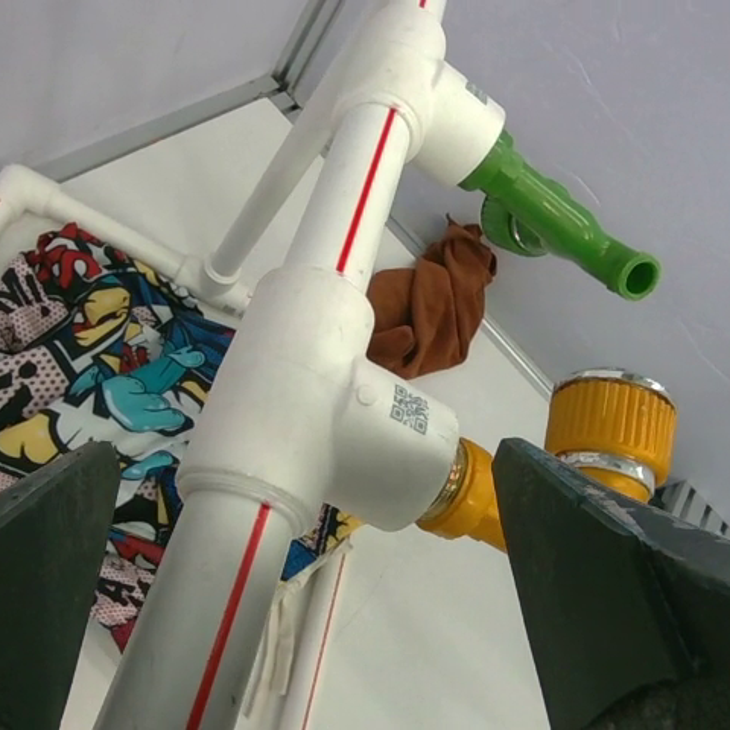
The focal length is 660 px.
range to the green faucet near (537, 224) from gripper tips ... 174mm
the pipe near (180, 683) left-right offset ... left 23mm
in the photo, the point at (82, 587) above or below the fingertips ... below
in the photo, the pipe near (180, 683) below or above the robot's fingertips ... below
